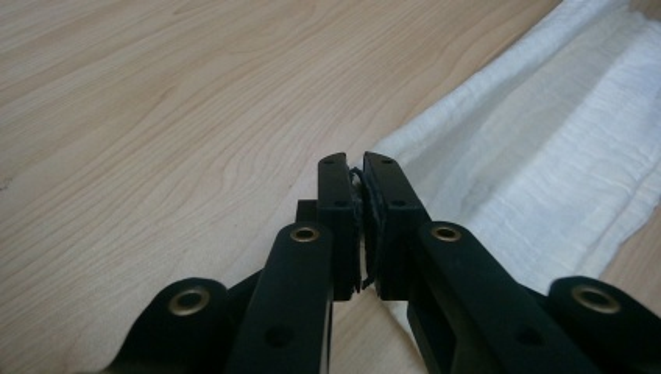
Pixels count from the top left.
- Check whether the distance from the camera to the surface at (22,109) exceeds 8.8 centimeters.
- yes
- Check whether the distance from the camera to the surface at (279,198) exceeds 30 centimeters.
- no
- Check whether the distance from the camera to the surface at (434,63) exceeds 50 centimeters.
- no
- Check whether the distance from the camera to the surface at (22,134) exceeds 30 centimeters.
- no
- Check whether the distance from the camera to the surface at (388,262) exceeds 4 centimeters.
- yes
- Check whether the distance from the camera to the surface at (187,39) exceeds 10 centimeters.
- yes
